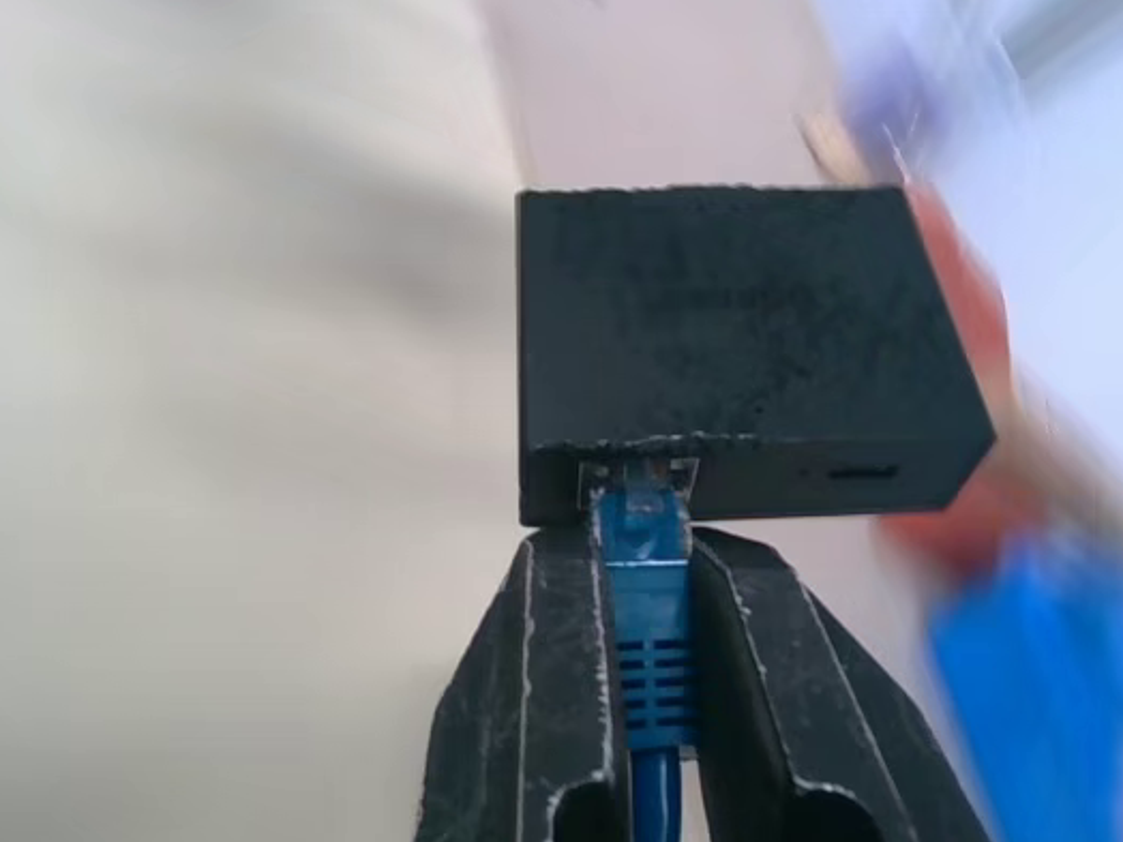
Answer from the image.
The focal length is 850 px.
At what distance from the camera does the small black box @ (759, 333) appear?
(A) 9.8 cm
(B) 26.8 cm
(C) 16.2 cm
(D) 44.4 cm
A
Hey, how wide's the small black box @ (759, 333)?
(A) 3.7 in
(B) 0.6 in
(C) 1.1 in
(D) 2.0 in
D
